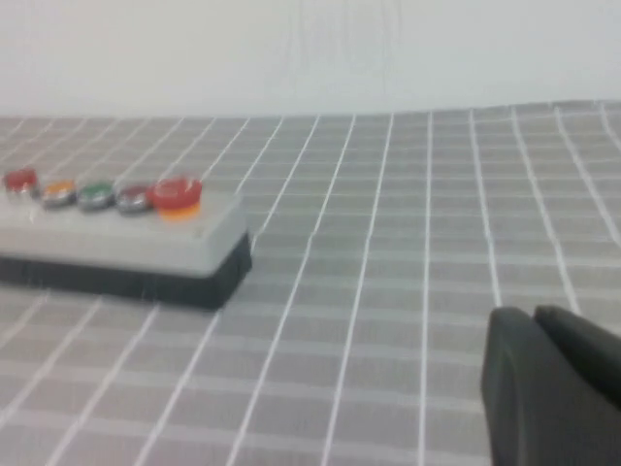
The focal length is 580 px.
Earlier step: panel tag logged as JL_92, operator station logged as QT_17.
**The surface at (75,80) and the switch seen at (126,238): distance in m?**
0.507 metres

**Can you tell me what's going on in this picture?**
A pale box with a dark base and a row of colourful round buttons or knobs sits on a grey gridded surface, with part of a dark gripper at the lower right.

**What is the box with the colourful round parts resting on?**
It is resting on a grey surface marked with a grid of pale lines.

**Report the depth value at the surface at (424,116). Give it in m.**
0.733 metres

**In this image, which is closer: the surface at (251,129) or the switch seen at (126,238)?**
the switch seen at (126,238)

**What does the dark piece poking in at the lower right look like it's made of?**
It looks like it's made of dark plastic or rubber.

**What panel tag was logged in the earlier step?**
The panel tag was JL_92.

